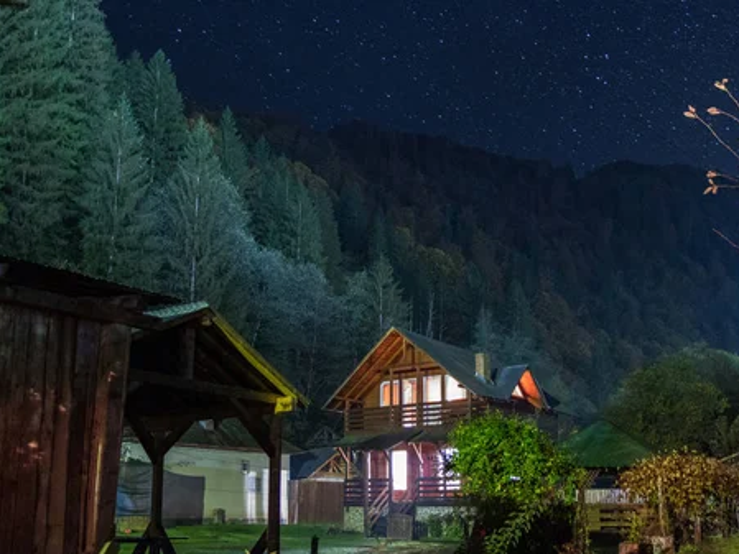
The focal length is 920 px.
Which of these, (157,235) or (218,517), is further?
(157,235)

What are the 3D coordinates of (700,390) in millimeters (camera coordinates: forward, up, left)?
(44921, -5585, -16267)

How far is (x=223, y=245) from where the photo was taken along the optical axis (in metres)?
59.4

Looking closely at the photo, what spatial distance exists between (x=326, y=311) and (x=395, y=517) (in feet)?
95.0

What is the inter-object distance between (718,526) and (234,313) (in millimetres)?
38989

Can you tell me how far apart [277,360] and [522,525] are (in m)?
46.7

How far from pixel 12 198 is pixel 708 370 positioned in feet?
141

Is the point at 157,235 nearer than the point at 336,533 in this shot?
No

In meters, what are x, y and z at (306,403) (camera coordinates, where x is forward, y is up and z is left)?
(15.25, -2.10, 1.04)

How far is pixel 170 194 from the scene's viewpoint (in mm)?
61573

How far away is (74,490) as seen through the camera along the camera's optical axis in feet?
36.8

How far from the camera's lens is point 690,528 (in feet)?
67.7

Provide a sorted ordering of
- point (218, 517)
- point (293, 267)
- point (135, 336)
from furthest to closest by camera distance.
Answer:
point (293, 267), point (218, 517), point (135, 336)

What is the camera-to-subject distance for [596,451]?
30.9 meters

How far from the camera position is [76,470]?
11249 mm

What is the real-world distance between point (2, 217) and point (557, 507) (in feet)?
109

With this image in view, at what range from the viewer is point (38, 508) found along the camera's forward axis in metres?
10.8

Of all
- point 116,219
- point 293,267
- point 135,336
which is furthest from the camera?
point 293,267

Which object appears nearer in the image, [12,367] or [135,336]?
[12,367]

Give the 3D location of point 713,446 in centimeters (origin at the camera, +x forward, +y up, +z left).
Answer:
(4168, -774, -1570)

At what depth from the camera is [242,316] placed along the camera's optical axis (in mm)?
57565

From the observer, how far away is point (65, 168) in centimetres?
5233

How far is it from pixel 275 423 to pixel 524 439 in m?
5.50
